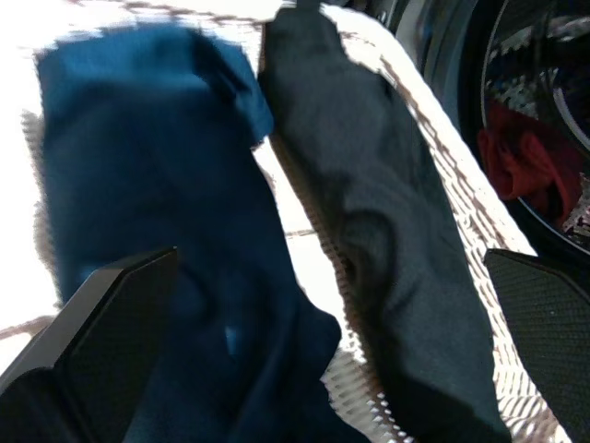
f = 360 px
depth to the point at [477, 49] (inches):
11.0
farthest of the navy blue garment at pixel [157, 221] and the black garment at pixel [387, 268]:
black garment
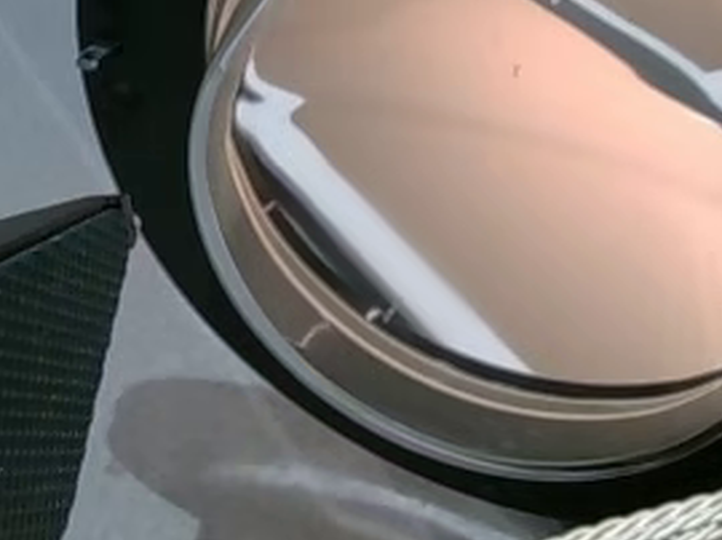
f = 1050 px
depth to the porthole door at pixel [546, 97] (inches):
14.4
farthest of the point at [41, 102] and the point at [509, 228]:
point at [41, 102]
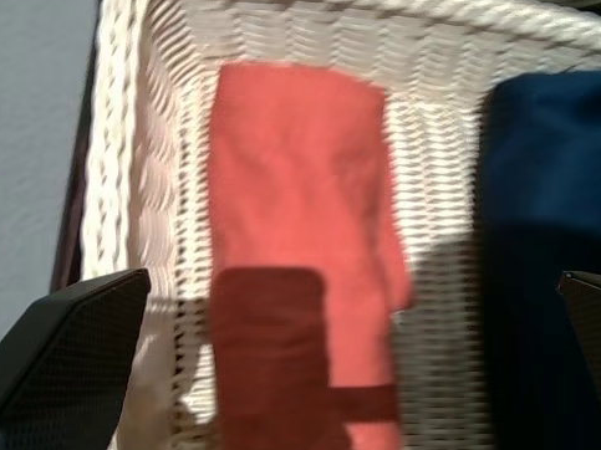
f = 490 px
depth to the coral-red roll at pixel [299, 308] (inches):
8.0
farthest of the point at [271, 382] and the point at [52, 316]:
point at [271, 382]
